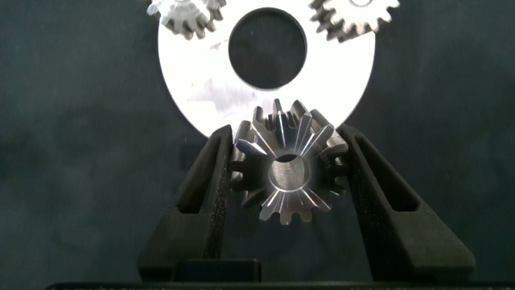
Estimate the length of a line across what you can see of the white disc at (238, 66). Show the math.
Actual span: about 13.9 cm
Edges: (163, 74), (373, 54)
Span in pixels = sqrt((373 - 163)^2 + (74 - 54)^2) = 211 px
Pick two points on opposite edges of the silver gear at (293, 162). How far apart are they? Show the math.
Actual span: about 4.5 cm
Edges: (233, 155), (344, 169)
Span in pixels = sqrt((344 - 233)^2 + (169 - 155)^2) = 112 px
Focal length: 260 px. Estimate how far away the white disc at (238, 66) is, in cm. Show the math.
Distance = focal length * actual span / span in pixels = 260 * 13.9 / 211 = 17.1 cm
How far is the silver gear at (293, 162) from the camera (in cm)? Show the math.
Distance = focal length * actual span / span in pixels = 260 * 4.5 / 112 = 10.4 cm
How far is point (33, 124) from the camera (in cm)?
18.2
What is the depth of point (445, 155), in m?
0.196
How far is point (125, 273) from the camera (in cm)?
21.2
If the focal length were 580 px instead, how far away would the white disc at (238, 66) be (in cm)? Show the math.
Distance = focal length * actual span / span in pixels = 580 * 13.9 / 211 = 38.2 cm
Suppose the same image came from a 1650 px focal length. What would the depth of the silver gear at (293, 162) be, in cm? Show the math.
Distance = focal length * actual span / span in pixels = 1650 * 4.5 / 112 = 66.3 cm
